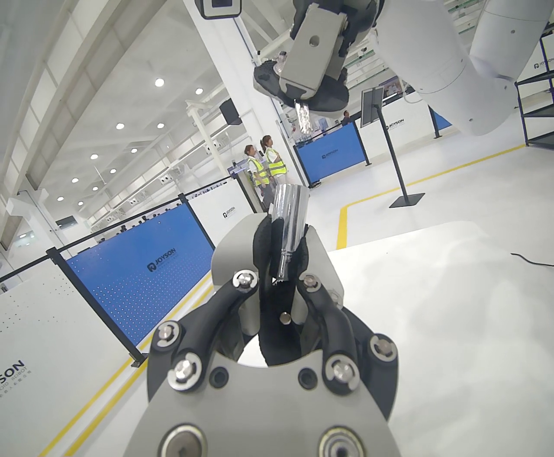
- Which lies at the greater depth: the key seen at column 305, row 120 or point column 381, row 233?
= point column 381, row 233
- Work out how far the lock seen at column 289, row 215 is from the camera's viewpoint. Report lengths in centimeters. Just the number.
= 11.4
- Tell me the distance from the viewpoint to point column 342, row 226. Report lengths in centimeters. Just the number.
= 243.1
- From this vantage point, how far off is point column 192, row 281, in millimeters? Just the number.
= 2555
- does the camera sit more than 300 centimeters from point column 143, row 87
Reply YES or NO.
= YES
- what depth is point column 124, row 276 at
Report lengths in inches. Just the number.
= 75.9
